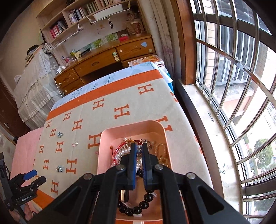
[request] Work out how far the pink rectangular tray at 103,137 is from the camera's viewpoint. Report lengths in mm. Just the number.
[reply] 212
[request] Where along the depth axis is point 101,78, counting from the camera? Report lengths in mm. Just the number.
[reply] 503
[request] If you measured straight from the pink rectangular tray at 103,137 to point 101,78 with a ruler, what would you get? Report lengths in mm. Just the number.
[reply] 405
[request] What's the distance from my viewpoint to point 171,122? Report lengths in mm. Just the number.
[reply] 236
